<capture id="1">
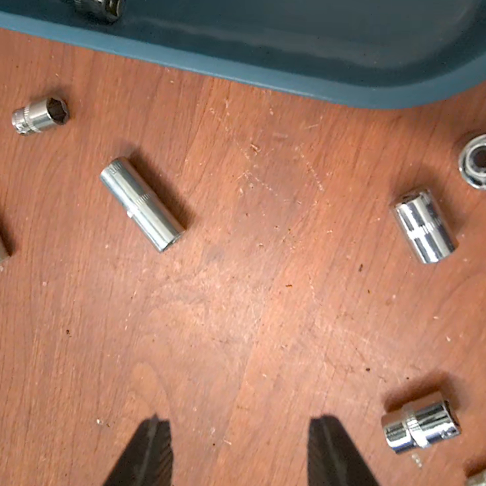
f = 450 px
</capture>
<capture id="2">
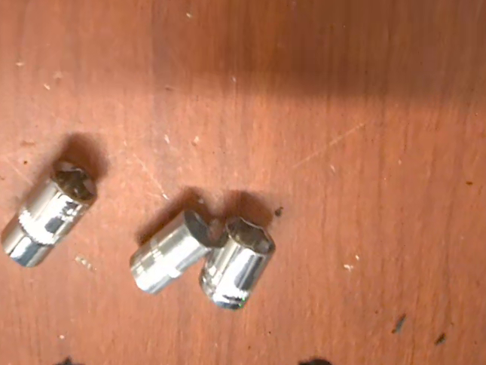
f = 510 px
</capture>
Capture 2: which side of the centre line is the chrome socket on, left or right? left
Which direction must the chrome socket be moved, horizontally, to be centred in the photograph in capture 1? left
